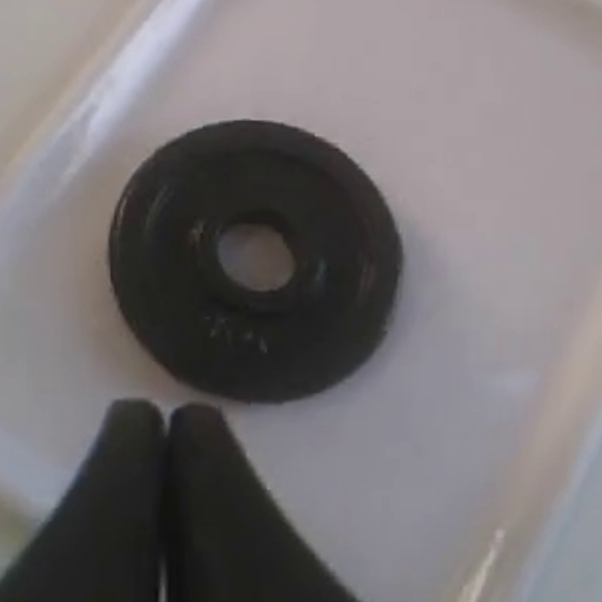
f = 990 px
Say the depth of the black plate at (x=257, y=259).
318 mm
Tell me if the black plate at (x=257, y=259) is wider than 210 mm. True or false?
False
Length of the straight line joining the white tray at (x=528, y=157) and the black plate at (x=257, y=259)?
104 mm
